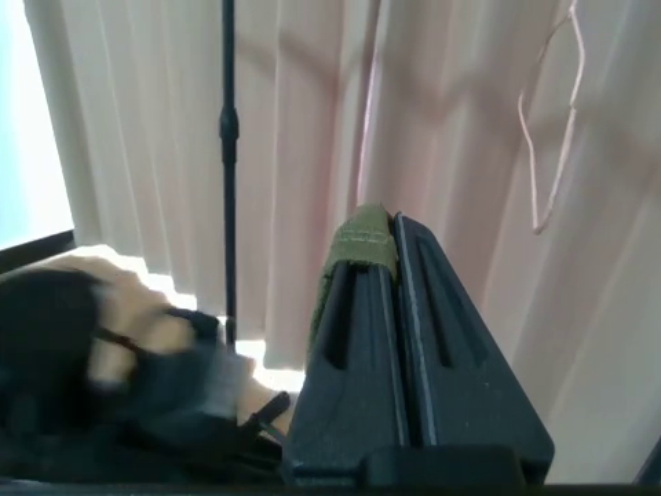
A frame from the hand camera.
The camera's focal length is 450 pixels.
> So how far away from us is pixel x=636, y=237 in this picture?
Close to 63.1 centimeters.
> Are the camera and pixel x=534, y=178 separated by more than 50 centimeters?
Yes
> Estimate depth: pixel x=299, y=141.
86.8 centimeters, roughly.
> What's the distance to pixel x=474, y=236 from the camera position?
Maybe 76.2 centimeters.
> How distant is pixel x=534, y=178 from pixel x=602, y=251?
Close to 15.6 centimeters.
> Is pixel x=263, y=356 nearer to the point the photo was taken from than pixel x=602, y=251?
No
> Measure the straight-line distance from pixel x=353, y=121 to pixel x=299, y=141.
11.4 centimeters or so.
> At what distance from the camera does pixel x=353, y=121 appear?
Somewhere near 82.6 centimeters.
